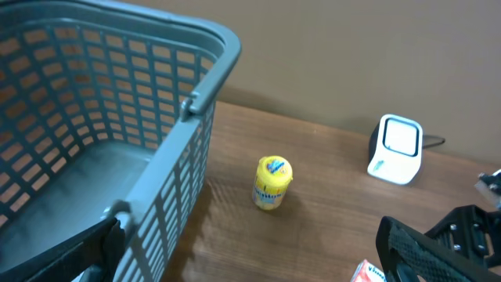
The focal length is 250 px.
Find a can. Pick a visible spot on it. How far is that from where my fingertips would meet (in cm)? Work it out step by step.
Where the fingertips would meet: at (248, 231), depth ~ 9.5 cm
Can: at (274, 175), depth ~ 39.4 cm
Ahead = object depth - fingertip depth = 39.4 - 9.5 = 29.9 cm
Right of the fingertips ~ 3.8 cm
Down from the fingertips ~ 1.8 cm
Distance = sqrt(ahead**2 + right**2 + down**2) = sqrt(29.9**2 + 3.8**2 + 1.8**2) = 30.2 cm
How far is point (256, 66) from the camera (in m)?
0.590
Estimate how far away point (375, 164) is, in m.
0.519
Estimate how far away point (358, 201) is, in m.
0.491
